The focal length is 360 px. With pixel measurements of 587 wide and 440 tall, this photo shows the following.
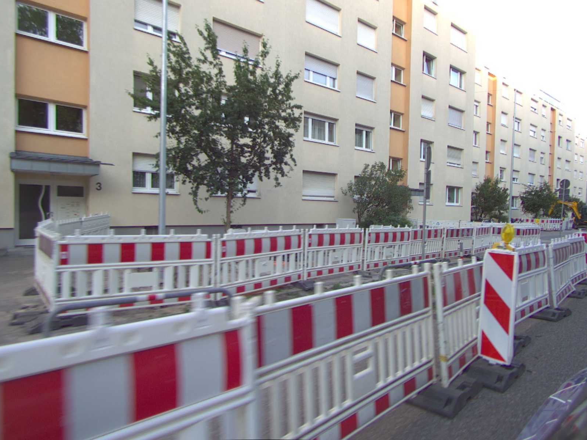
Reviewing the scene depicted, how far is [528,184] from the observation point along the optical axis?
142 feet

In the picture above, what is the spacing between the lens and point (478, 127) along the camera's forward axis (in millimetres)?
34754

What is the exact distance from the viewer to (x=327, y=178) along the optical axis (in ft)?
62.0

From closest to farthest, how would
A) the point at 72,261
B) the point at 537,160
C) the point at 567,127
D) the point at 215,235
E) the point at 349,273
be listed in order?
the point at 72,261 < the point at 349,273 < the point at 215,235 < the point at 537,160 < the point at 567,127

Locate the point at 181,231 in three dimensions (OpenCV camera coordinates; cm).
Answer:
(-432, 43, 1370)

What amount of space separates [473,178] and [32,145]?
3413cm

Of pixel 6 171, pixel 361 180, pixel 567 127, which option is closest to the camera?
pixel 6 171

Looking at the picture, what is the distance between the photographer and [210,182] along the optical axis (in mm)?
10600

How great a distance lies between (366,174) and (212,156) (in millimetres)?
8588

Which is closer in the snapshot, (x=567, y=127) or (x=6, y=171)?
(x=6, y=171)

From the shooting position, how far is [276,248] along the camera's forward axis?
6.47 meters

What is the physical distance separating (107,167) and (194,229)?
152 inches

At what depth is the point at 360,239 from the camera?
865 cm

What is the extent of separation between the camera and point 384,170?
18415 mm

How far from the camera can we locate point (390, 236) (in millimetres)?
9412

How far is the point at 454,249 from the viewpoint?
12.1m

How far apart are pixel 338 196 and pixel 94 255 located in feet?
51.1

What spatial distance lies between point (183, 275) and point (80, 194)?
5538mm

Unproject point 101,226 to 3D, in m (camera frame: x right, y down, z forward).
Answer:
(-6.03, 0.18, 11.04)

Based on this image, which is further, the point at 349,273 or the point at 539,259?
the point at 349,273

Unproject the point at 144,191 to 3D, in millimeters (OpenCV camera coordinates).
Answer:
(-5314, -970, 12640)

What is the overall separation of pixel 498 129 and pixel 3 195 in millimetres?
40566

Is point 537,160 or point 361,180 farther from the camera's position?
point 537,160
